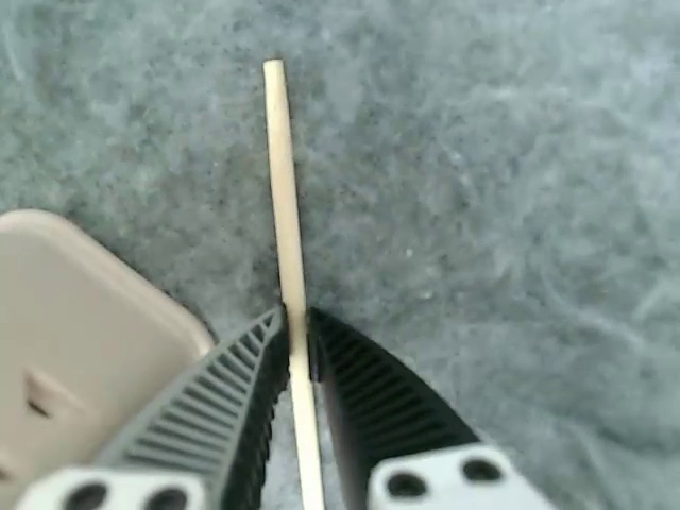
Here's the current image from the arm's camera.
The depth at point (103, 86) is 11.9 cm.
The distance from point (397, 66) to point (79, 45) is 7.8 cm.
The distance between the lens and point (79, 45) is 11.7 cm.
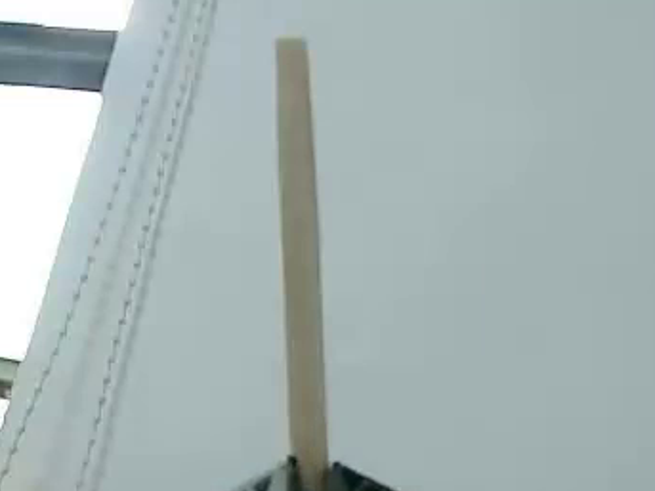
The depth at point (640, 111) is 52.4 cm.
The distance from point (652, 142) to point (640, 75) is 4.5 cm.
The distance between the lens and point (640, 75) is 53.1 cm.
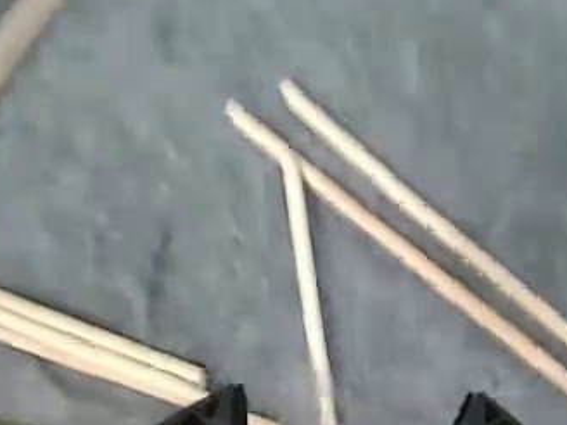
The depth at point (431, 194) is 27.9 cm.
The distance from point (547, 405) to point (431, 194) is 8.5 cm.
The distance between the lens and point (56, 396) is 27.7 cm.
